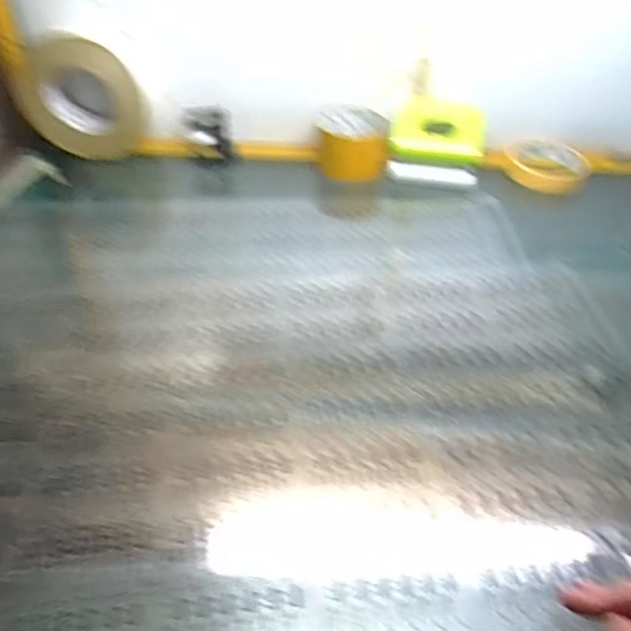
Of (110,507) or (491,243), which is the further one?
(491,243)

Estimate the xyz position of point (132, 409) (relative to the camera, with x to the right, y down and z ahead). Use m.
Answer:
(-0.134, 0.069, 0.424)

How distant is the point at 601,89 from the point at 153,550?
832mm

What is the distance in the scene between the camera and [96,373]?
44.8 cm

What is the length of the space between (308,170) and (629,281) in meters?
0.432

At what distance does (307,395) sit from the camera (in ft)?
1.434

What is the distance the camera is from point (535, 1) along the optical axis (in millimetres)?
862

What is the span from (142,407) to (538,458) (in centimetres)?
28.5

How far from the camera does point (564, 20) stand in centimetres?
84.7

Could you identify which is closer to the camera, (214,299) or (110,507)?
(110,507)

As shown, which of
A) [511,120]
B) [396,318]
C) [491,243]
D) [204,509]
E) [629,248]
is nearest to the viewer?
[204,509]

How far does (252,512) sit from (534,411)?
0.219 metres

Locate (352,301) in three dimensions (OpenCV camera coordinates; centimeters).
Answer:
(3.3, -1.3, 52.4)

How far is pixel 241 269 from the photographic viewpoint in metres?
0.552

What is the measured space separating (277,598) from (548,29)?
34.61 inches

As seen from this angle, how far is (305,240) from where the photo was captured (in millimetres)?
592

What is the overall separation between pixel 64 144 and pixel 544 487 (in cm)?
64.2

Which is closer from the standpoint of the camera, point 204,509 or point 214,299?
point 204,509

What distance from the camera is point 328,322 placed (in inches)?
19.66

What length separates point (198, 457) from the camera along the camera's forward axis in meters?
0.394

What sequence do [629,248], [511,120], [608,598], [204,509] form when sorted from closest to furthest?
[608,598] < [204,509] < [629,248] < [511,120]

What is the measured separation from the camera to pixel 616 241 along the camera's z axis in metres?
0.764

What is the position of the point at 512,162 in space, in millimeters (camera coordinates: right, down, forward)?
(238, -185, 698)
